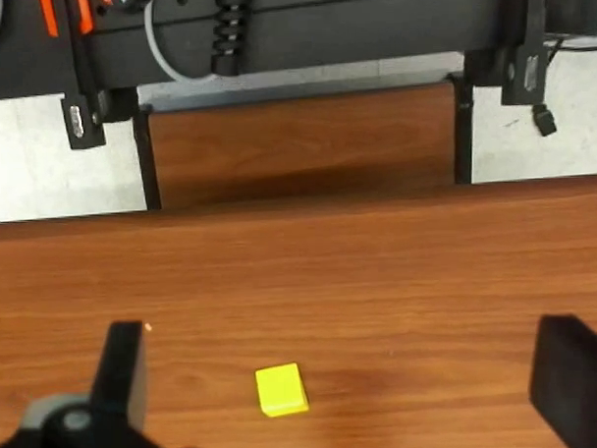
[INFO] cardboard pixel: not in frame
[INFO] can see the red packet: false
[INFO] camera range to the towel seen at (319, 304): not in view
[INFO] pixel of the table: (377, 245)
